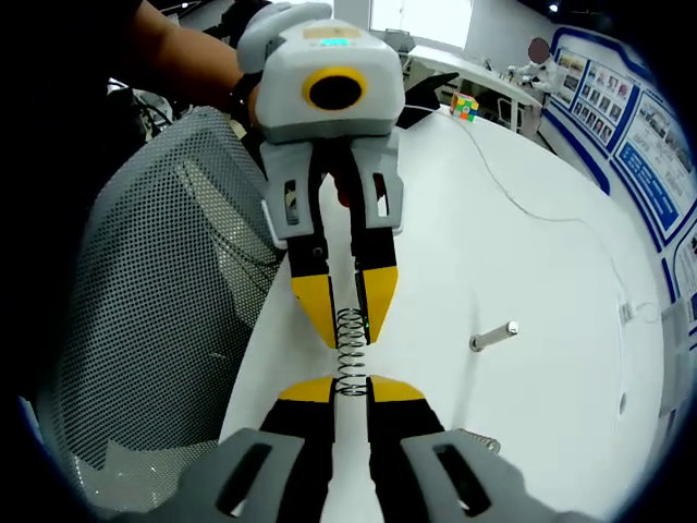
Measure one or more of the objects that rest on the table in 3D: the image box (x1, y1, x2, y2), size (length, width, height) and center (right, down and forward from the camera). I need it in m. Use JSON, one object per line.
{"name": "silver metal cylinder", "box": [469, 320, 518, 352], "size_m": [0.015, 0.011, 0.058], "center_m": [0.118, 0.063, 0.158]}

